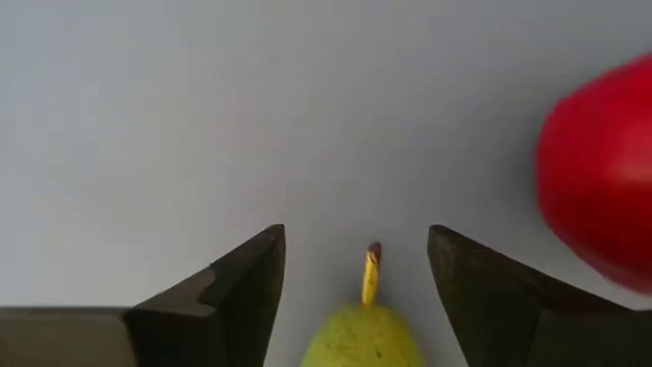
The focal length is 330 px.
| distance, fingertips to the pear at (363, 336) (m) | 0.031 |
